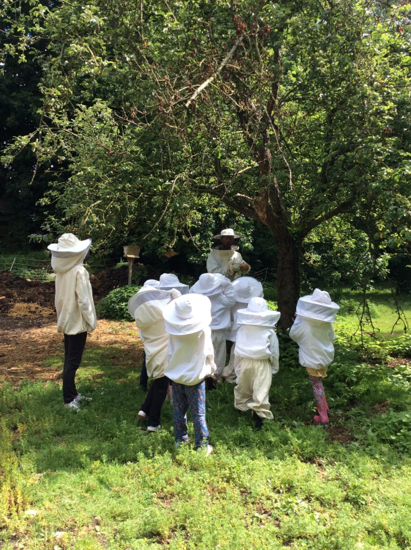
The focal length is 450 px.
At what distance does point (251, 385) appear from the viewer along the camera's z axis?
17.5 ft

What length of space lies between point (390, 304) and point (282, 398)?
11.2 m

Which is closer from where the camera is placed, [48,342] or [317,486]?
[317,486]

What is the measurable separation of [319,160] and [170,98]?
7.51 feet

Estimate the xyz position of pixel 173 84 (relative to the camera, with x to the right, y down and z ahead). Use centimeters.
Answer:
(-41, -243, 578)

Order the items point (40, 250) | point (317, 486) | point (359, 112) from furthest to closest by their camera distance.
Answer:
point (40, 250), point (359, 112), point (317, 486)

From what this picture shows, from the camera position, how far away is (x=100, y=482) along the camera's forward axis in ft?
13.2

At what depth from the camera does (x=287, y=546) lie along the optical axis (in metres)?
3.17

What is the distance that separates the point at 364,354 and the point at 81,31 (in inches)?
265

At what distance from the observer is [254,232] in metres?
17.6

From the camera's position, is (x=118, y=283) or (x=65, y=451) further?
(x=118, y=283)

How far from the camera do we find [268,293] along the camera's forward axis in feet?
52.0

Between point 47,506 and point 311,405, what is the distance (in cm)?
341

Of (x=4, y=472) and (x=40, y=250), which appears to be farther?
(x=40, y=250)

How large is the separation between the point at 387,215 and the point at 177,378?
2951 mm

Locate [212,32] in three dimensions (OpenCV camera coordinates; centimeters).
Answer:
(10, -339, 632)

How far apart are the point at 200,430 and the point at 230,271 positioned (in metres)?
3.49

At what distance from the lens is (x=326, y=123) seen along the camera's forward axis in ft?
22.6

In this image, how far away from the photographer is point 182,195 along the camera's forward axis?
6388 mm

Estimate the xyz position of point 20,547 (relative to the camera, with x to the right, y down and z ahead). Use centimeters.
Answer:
(-130, 192, 317)

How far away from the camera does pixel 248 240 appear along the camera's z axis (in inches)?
633

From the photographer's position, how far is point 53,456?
14.5ft

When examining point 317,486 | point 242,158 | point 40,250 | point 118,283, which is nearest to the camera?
point 317,486
